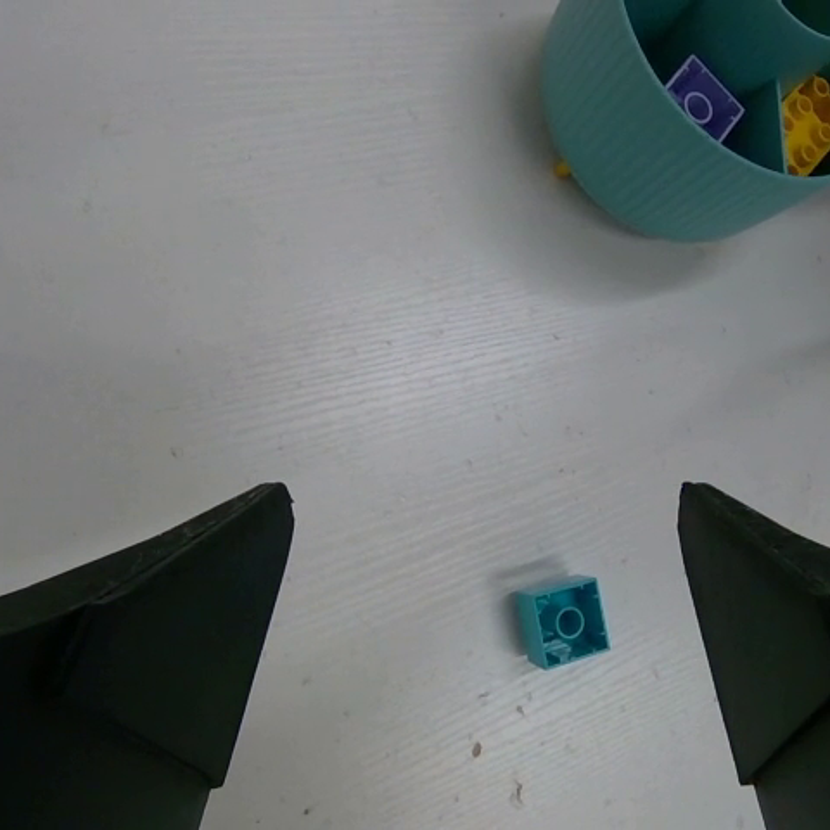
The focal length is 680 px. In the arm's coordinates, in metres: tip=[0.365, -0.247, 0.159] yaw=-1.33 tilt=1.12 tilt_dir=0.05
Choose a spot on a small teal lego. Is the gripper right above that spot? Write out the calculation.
Small teal lego: at (561, 614)
Going straight down, the gripper lands at: (370, 527)
Gap right in the image ≈ 0.083 m
Gap up in the image ≈ -0.038 m
Image right, in the arm's axes = (cos(yaw), sin(yaw)) = (cos(-1.33), sin(-1.33)) = (0.238, -0.971)
Image up, in the arm's axes = (-sin(yaw), cos(yaw)) = (0.971, 0.238)
Move = gap right × image right + gap up × image up = 0.083 × (0.238, -0.971) + (-0.038) × (0.971, 0.238) = (-0.017, -0.090) m
Target = tip + move = (0.365, -0.247) + (-0.017, -0.090) = (0.348, -0.337) m
Length of the move = √((-0.017)² + (-0.090)²) = 0.092 m
Lined up (within 0.02 m)? 0.092 ≥ 0.02, so no
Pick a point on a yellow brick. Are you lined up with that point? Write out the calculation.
Yellow brick: at (815, 120)
Going straight down, the gripper lands at: (370, 527)
Gap right in the image ≈ 0.182 m
Gap up in the image ≈ 0.181 m
Image right, in the arm's axes = (cos(yaw), sin(yaw)) = (cos(-1.33), sin(-1.33)) = (0.238, -0.971)
Image up, in the arm's axes = (-sin(yaw), cos(yaw)) = (0.971, 0.238)
Move = gap right × image right + gap up × image up = 0.182 × (0.238, -0.971) + 0.181 × (0.971, 0.238) = (0.219, -0.134) m
Target = tip + move = (0.365, -0.247) + (0.219, -0.134) = (0.584, -0.381) m
Length of the move = √(0.219² + (-0.134)²) = 0.257 m
Lined up (within 0.02 m)? 0.257 ≥ 0.02, so no
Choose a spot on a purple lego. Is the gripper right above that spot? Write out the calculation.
Purple lego: at (695, 87)
Going straight down, the gripper lands at: (370, 527)
Gap right in the image ≈ 0.112 m
Gap up in the image ≈ 0.174 m
Image right, in the arm's axes = (cos(yaw), sin(yaw)) = (cos(-1.33), sin(-1.33)) = (0.238, -0.971)
Image up, in the arm's axes = (-sin(yaw), cos(yaw)) = (0.971, 0.238)
Move = gap right × image right + gap up × image up = 0.112 × (0.238, -0.971) + 0.174 × (0.971, 0.238) = (0.196, -0.067) m
Target = tip + move = (0.365, -0.247) + (0.196, -0.067) = (0.561, -0.314) m
Length of the move = √(0.196² + (-0.067)²) = 0.207 m
Lined up (within 0.02 m)? 0.207 ≥ 0.02, so no
